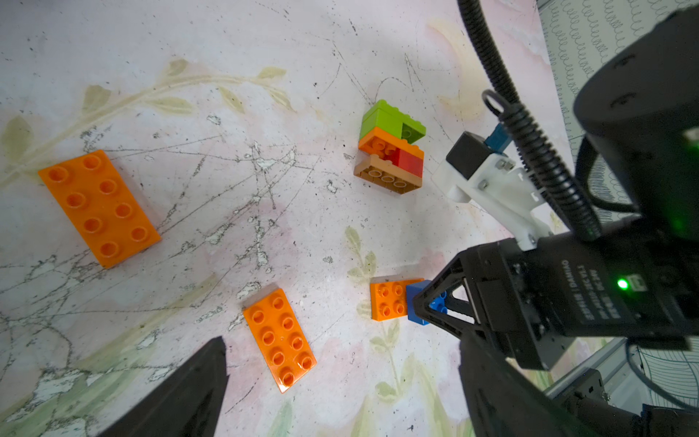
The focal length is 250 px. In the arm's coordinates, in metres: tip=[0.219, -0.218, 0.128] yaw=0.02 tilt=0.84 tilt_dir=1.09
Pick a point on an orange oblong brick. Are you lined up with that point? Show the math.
Orange oblong brick: pixel (88, 188)
Going straight down, the gripper lands at: (278, 316)
Offset right in the picture ~ -0.120 m
Offset up in the picture ~ 0.076 m
Picture right, in the arm's axes = (cos(yaw), sin(yaw)) = (cos(0.02), sin(0.02)) = (1.000, 0.020)
Picture up, in the arm's axes = (-sin(yaw), cos(yaw)) = (-0.020, 1.000)
Move = offset right * picture right + offset up * picture up = -0.120 * (1.000, 0.020) + 0.076 * (-0.020, 1.000) = (-0.122, 0.074) m
New position = tip + move = (0.219, -0.218) + (-0.122, 0.074) = (0.097, -0.144) m
Distance to move = sqrt((-0.122)**2 + 0.074**2) = 0.143 m
Lined up (within 0.02 m)? 0.143 >= 0.02, so no
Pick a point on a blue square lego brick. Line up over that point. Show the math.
Blue square lego brick: pixel (413, 288)
Going straight down, the gripper lands at: (278, 316)
Offset right in the picture ~ 0.125 m
Offset up in the picture ~ 0.016 m
Picture right, in the arm's axes = (cos(yaw), sin(yaw)) = (cos(0.02), sin(0.02)) = (1.000, 0.020)
Picture up, in the arm's axes = (-sin(yaw), cos(yaw)) = (-0.020, 1.000)
Move = offset right * picture right + offset up * picture up = 0.125 * (1.000, 0.020) + 0.016 * (-0.020, 1.000) = (0.125, 0.018) m
New position = tip + move = (0.219, -0.218) + (0.125, 0.018) = (0.344, -0.200) m
Distance to move = sqrt(0.125**2 + 0.018**2) = 0.126 m
Lined up before moving (within 0.02 m)? 0.126 >= 0.02, so no
